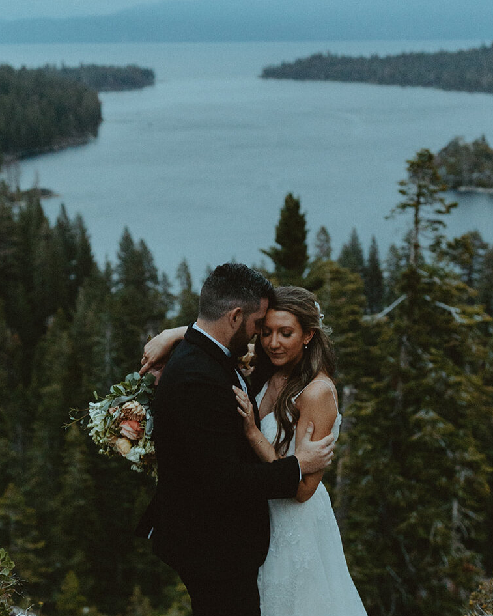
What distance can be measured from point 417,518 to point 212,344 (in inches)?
644

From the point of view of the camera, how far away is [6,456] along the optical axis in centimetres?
4310

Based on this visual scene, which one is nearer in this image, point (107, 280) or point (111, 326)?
point (111, 326)

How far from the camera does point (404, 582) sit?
73.5 feet

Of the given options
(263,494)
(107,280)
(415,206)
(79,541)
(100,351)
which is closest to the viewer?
(263,494)

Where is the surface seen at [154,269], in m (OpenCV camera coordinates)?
(-7.41, -3.09, 64.06)

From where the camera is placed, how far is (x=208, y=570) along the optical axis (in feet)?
12.9

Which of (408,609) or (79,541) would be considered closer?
(408,609)

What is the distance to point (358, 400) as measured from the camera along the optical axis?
77.4 ft

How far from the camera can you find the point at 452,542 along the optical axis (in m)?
19.8

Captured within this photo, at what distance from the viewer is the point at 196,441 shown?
380 centimetres

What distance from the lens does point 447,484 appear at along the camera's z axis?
1881cm

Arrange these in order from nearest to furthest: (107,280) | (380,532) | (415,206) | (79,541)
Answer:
1. (415,206)
2. (380,532)
3. (79,541)
4. (107,280)

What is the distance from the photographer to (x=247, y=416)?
4.01m

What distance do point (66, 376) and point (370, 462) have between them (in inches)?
1095

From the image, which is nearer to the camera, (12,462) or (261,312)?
(261,312)

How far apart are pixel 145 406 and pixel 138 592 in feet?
96.8

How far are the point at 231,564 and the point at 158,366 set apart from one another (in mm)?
1204

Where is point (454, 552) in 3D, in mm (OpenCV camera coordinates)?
(5203, 6106, 19818)

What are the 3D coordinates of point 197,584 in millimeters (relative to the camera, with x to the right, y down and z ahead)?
(-246, 1396, 3990)

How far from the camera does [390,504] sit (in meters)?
21.8

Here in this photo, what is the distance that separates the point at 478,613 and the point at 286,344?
2793mm

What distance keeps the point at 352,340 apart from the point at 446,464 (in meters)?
5.29
